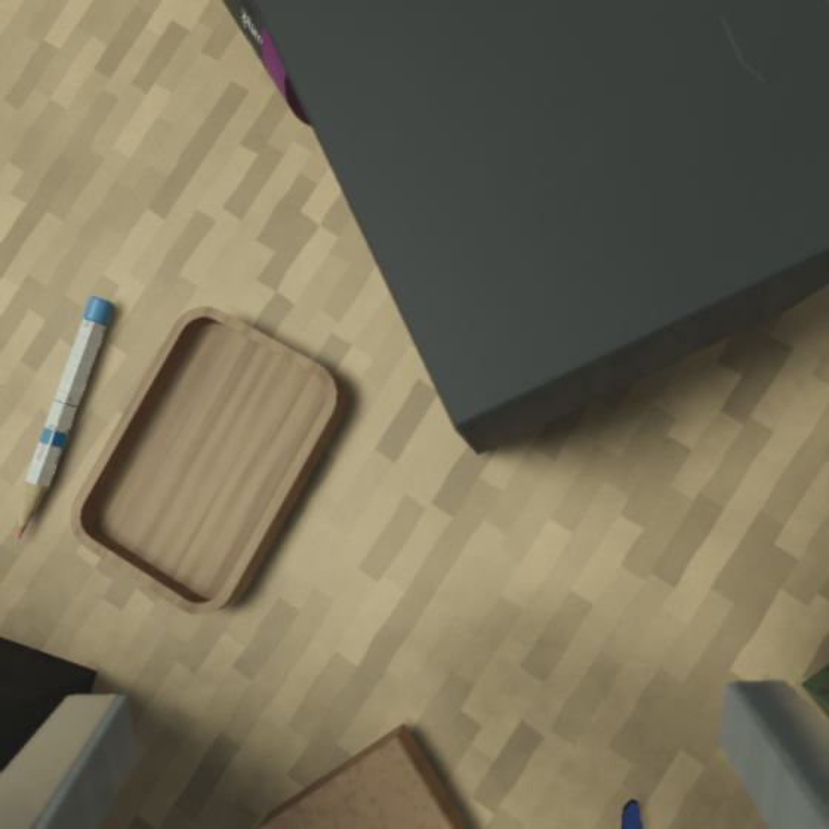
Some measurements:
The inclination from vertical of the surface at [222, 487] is 90 degrees.
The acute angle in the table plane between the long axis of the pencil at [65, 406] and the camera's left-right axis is 72 degrees.
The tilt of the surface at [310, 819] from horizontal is 0 degrees.
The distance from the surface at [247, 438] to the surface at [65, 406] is 6.9 centimeters.
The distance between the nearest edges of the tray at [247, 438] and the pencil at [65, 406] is 1.7 centimeters.
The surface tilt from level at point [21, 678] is 90 degrees.
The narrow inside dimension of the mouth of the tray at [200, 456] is 5.8 centimeters.
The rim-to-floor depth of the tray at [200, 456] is 1.0 centimeters.
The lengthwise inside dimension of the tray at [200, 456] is 8.6 centimeters.
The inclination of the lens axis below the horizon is 80 degrees.
